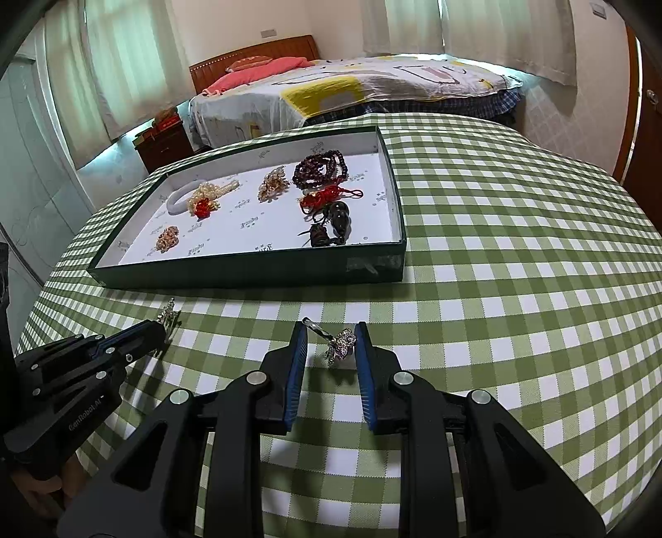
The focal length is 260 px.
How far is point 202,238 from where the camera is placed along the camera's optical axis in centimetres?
23.3

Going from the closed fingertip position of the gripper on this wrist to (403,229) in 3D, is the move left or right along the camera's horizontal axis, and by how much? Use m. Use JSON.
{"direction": "right", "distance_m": 0.041}

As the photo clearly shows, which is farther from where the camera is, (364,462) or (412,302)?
(412,302)

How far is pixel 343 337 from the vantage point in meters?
0.130

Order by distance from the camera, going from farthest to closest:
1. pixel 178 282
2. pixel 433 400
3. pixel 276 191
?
pixel 276 191
pixel 178 282
pixel 433 400

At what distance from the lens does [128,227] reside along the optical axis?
0.855 feet

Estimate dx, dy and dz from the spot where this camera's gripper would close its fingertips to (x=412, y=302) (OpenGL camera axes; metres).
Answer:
(0.049, 0.015, -0.020)

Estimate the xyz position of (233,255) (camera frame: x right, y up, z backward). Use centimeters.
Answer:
(-6.1, 0.7, -15.1)

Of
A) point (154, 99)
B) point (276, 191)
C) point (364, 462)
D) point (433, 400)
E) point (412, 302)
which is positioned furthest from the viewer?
point (154, 99)

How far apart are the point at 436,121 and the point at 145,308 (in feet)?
1.755

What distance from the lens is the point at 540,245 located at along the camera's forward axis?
0.521 ft

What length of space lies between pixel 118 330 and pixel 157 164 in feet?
7.106

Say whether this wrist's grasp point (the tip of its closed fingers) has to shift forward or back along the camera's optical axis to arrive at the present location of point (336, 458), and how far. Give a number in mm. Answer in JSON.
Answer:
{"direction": "back", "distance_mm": 32}

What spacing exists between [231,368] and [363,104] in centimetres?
66.9

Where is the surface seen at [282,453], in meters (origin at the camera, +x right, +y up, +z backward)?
(-0.024, -0.093, -0.101)

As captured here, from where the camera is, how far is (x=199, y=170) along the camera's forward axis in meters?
0.326

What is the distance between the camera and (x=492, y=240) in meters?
0.172

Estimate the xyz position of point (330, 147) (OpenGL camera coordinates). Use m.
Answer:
(-0.001, 0.149, -0.295)

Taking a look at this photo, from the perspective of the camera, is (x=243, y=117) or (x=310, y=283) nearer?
(x=310, y=283)

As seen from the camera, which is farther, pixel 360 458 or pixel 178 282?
pixel 178 282

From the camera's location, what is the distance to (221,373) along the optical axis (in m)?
0.136

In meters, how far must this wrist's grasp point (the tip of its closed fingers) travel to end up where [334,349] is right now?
0.006

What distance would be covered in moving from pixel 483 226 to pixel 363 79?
22.97 inches

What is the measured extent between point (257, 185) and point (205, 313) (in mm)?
175

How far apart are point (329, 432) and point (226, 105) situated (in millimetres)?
1103

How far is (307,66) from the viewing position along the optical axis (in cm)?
173.7

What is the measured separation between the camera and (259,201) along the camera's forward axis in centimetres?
25.8
